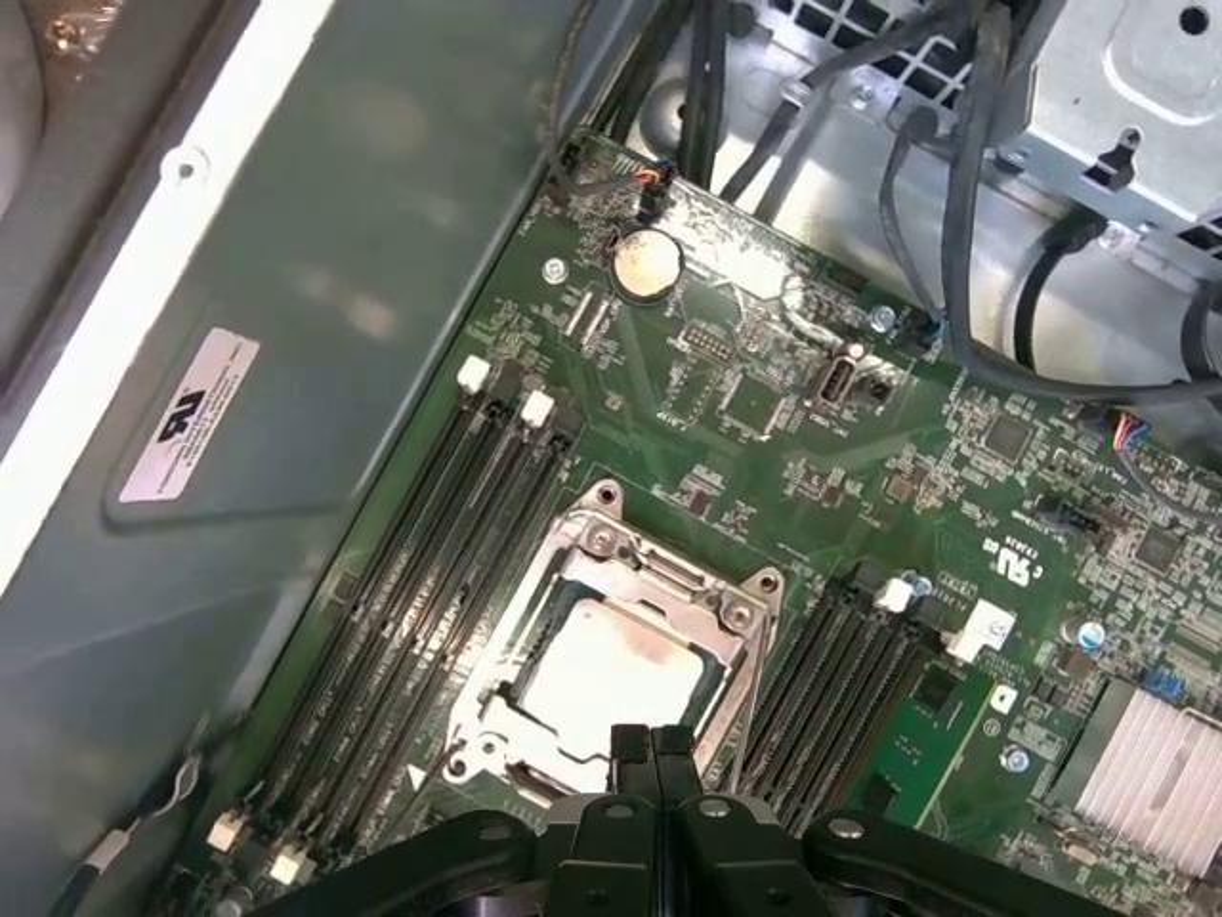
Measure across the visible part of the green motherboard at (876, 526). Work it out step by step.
Physical size ≈ 26.1 cm
Edge pixels: (357, 525), (1205, 528)
Size in pixels = √((1205 − 357)² + (528 − 525)²) = 848 px
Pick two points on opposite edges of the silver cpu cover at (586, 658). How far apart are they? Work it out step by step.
Physical size ≈ 7.6 cm
Edge pixels: (503, 616), (729, 732)
Size in pixels = √((729 − 503)² + (732 − 616)²) = 254 px
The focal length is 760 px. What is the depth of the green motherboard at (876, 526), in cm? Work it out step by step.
Depth = focal length × physical size ÷ size in pixels = 760 × 26.1 ÷ 848 = 23.4 cm
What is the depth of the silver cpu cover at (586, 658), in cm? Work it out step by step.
Depth = focal length × physical size ÷ size in pixels = 760 × 7.6 ÷ 254 = 22.7 cm
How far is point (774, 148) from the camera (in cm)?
24.6
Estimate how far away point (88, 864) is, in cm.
18.0
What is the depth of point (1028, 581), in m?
0.231
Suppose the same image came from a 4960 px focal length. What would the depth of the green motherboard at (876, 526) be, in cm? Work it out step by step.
Depth = focal length × physical size ÷ size in pixels = 4960 × 26.1 ÷ 848 = 152.7 cm
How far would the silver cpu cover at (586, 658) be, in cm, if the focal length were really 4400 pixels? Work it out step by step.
Depth = focal length × physical size ÷ size in pixels = 4400 × 7.6 ÷ 254 = 131.7 cm
